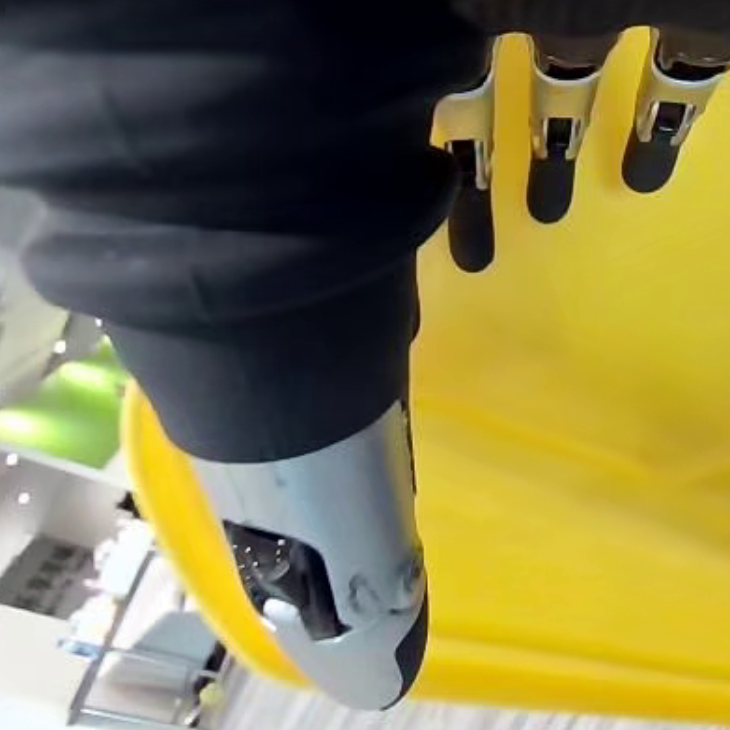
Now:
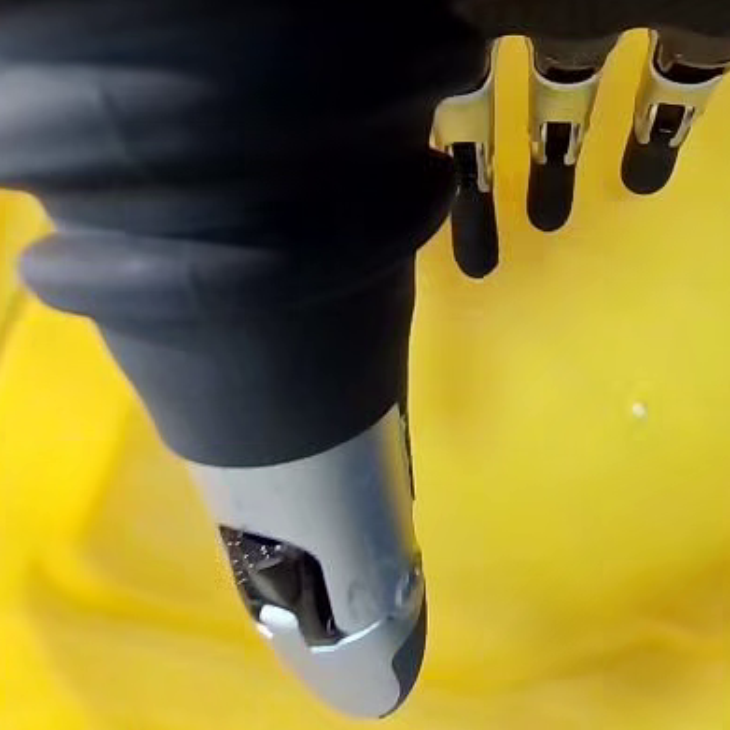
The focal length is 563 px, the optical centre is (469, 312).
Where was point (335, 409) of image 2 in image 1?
on the gripper
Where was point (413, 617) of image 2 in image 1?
on the gripper
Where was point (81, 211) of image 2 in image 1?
on the gripper
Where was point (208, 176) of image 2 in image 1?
on the gripper
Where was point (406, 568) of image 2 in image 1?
on the gripper
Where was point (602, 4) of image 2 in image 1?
on the gripper
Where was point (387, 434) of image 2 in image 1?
on the gripper
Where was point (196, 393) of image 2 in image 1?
on the gripper
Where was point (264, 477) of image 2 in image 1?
on the gripper
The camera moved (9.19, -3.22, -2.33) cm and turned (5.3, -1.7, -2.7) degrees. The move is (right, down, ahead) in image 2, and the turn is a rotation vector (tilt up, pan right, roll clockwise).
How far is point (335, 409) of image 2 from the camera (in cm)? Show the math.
In image 1: it moves with the camera, so can't triangulate
Estimated depth ≈ 6.4 cm
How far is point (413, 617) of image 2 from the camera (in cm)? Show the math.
In image 1: it moves with the camera, so can't triangulate
Estimated depth ≈ 8.5 cm
